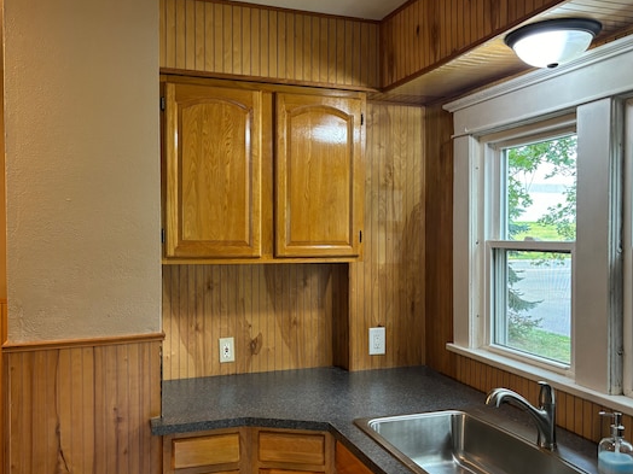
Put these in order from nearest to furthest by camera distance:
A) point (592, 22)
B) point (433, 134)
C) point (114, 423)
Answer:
point (592, 22) → point (114, 423) → point (433, 134)

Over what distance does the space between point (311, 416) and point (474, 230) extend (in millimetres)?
1058

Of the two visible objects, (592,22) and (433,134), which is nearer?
(592,22)

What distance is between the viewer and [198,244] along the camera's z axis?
2220 mm

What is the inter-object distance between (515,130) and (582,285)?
68cm

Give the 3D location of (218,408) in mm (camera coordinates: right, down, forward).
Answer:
(-365, 635, 2107)

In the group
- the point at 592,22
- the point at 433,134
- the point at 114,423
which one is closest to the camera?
the point at 592,22

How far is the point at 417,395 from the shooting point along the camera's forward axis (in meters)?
2.29

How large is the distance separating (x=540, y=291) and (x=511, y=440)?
0.59 m

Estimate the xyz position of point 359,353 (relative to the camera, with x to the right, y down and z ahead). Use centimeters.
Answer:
(20, 54, 265)

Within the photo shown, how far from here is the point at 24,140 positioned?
6.20 feet

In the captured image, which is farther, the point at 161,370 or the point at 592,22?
the point at 161,370

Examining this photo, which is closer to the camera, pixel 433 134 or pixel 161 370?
pixel 161 370

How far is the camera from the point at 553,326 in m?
2.11

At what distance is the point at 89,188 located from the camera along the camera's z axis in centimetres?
196

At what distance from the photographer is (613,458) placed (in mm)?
1541

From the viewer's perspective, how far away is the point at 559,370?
203 cm

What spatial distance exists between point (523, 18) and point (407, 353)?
162cm

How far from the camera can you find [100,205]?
1971mm

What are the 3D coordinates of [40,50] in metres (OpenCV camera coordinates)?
(-0.93, -0.63, 1.91)

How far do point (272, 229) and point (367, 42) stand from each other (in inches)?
36.5

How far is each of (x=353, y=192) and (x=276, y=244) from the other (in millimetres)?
409

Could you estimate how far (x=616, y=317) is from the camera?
1790mm
